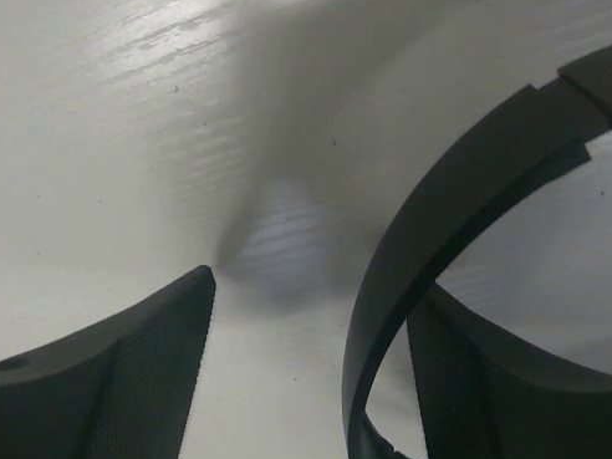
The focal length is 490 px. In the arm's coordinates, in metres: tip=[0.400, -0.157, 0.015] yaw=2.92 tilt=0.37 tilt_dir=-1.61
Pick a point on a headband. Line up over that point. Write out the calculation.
Headband: pixel (426, 253)
Spot straight below the gripper: (307, 267)
Gap right in the picture ≈ 0.028 m
Gap up in the picture ≈ 0.039 m
Picture right, in the arm's axes = (cos(yaw), sin(yaw)) = (cos(2.92), sin(2.92)) = (-0.976, 0.220)
Picture up, in the arm's axes = (-sin(yaw), cos(yaw)) = (-0.220, -0.976)
Move = gap right × picture right + gap up × picture up = 0.028 × (-0.976, 0.220) + 0.039 × (-0.220, -0.976) = (-0.036, -0.032) m
New position = tip + move = (0.400, -0.157) + (-0.036, -0.032) = (0.364, -0.189) m
Distance to move = √((-0.036)² + (-0.032)²) = 0.048 m
Lined up before moving (within 0.02 m)? 0.048 ≥ 0.02, so no
